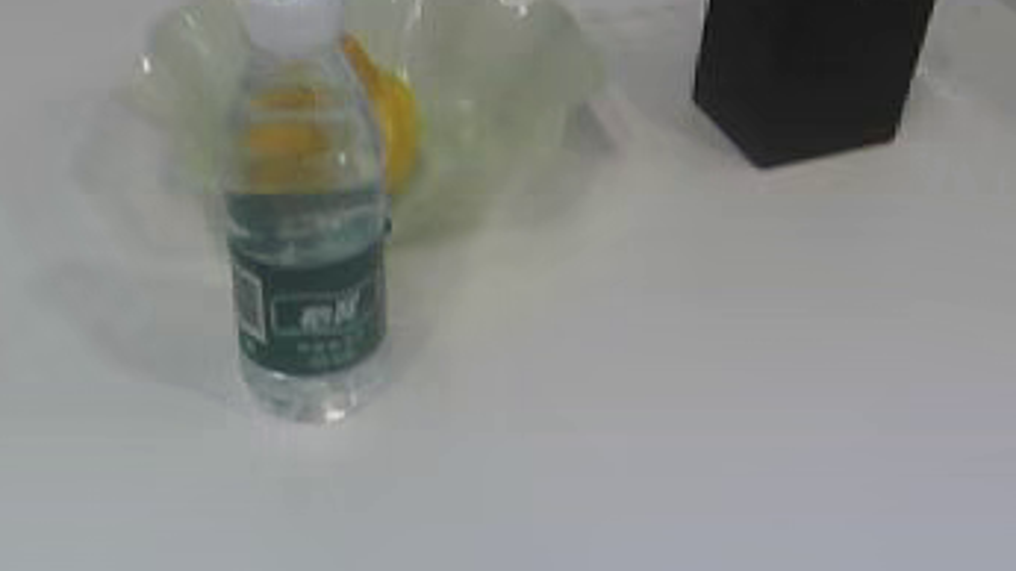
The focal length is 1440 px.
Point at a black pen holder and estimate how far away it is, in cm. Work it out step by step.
Pixel: (811, 51)
Edge pixels: (709, 13), (921, 50)
Span in pixels = sqrt((921 - 709)**2 + (50 - 13)**2) = 215 px
Physical span ~ 9.6 cm
Distance from the camera = focal length * physical span / span in pixels = 1440 * 9.6 / 215 = 64.3 cm
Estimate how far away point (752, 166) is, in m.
0.683
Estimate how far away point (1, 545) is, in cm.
52.6
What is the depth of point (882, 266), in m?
0.627
